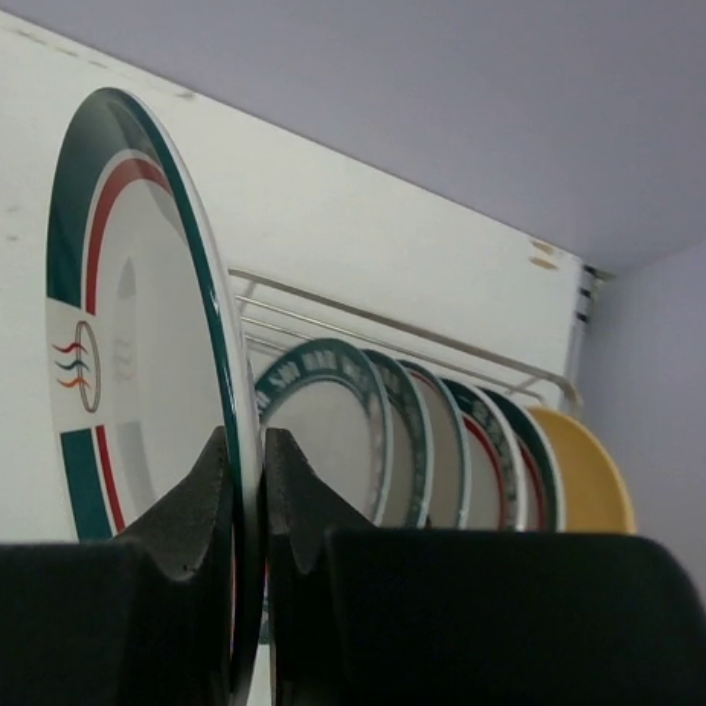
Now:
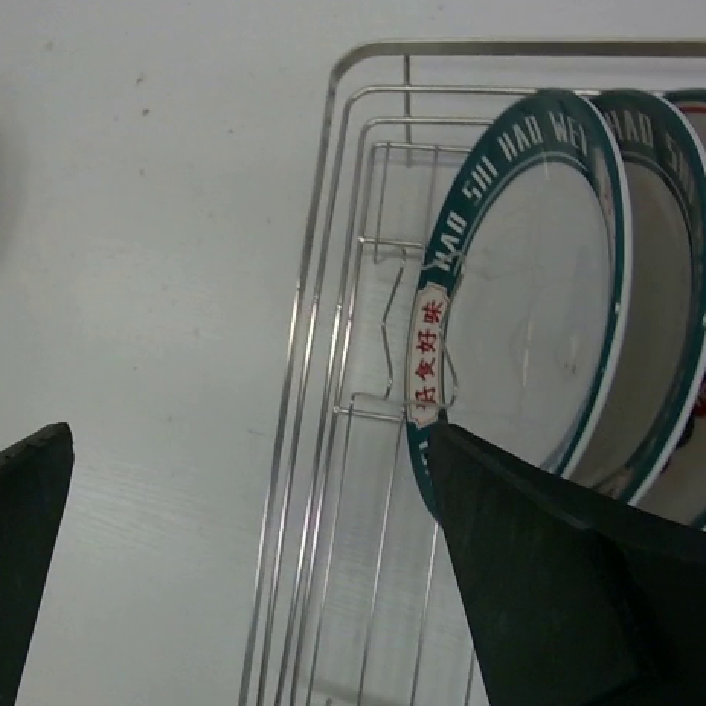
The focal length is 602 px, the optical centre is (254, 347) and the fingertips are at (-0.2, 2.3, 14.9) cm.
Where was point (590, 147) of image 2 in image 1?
[368, 389]
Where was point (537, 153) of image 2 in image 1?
[329, 374]
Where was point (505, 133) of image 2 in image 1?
[309, 353]
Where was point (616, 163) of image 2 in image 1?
[384, 404]
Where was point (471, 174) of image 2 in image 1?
[278, 370]
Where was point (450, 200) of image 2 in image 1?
[260, 382]
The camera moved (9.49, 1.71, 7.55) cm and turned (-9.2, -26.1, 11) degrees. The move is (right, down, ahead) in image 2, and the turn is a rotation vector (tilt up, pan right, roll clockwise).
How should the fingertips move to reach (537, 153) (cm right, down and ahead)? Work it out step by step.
Same point in image 1: (329, 374)
Lens distortion: small
With the camera's turn undone = (329, 374) rotated by (9.2, 26.1, -11) degrees = (643, 224)
Disparity in x = 643 - 537 = 106 px
Pixels from centre = 643 - 254 = 389 px
Depth = (focal length * move right - pixels from centre * move ahead) / disparity = (602 * 9.49 - 389 * 7.55) / 106 = (5712.98 - 2936.95) / 106 = 2776.03 / 106 = 26.2 cm
Right of the camera ≈ 12.4 cm
Down from the camera ≈ -8.5 cm
Offset = (right, down, depth) - fingertips = (12.4, -8.5, 26.2) - (-0.2, 2.3, 14.9) = (12.6, -10.8, 11.3) cm
Is that point where the fingertips would close? no
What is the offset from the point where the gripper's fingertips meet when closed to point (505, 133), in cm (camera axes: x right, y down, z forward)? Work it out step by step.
Same point in image 1: (309, 353)
Lens distortion: small
With the camera's turn undone = (309, 353) rotated by (9.2, 26.1, -11) degrees = (612, 205)
Disparity in x = 612 - 505 = 107 px
Pixels from centre = 612 - 254 = 358 px
Depth = (focal length * move right - pixels from centre * move ahead) / disparity = (602 * 9.49 - 358 * 7.55) / 107 = (5712.98 - 2702.9) / 107 = 3010.08 / 107 = 28.1 cm
Right of the camera = (x - centre x) * depth / focal length = (505 - 254) * 28.1 / 602 = 11.7 cm
Down from the camera = (y - centre y) * depth / focal length = (133 - 347) * 28.1 / 602 = -10.0 cm
Offset = (right, down, depth) - fingertips = (11.7, -10.0, 28.1) - (-0.2, 2.3, 14.9) = (11.9, -12.3, 13.2) cm
Is that point where the fingertips would close? no
